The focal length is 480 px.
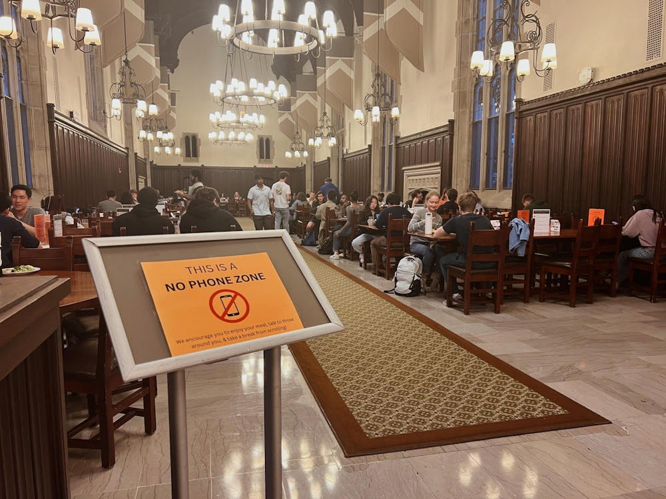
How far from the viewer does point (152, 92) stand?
17375 millimetres

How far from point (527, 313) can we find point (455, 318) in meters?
0.78

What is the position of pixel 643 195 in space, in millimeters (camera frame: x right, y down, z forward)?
(3631, -627, 5641)

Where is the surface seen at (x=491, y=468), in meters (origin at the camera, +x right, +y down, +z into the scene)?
(0.72, 1.00, 2.20)

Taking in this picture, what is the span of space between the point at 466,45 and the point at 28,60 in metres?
8.18

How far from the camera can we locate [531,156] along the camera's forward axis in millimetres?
8367

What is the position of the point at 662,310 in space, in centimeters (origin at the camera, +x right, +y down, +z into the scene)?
(333, 62, 489)

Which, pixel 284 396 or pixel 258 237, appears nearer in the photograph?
pixel 258 237

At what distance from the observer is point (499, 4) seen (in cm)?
923

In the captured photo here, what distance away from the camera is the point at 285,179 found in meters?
10.3

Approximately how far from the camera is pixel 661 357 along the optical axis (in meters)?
3.54

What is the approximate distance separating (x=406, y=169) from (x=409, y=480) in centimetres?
1149

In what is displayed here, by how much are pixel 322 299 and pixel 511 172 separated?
8615 millimetres

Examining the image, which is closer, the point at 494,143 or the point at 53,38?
the point at 53,38

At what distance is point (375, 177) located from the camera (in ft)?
50.6

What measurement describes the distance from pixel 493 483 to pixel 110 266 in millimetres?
1827

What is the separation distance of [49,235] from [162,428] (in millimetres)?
2334

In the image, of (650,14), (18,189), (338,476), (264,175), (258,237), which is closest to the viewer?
(258,237)

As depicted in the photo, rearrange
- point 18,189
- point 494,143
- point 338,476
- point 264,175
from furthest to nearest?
point 264,175, point 494,143, point 18,189, point 338,476

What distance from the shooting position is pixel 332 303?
5.17 m

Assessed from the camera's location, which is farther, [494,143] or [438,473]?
[494,143]

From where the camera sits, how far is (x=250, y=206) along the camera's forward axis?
10211 millimetres

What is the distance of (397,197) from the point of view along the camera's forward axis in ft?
23.7
